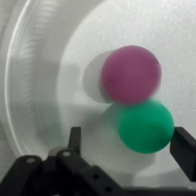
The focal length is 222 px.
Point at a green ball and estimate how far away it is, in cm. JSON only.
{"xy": [146, 130], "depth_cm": 15.3}
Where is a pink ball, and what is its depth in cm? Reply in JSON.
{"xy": [131, 74], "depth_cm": 13.9}
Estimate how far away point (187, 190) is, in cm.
9.7
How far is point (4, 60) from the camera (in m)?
0.145
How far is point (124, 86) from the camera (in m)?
0.142
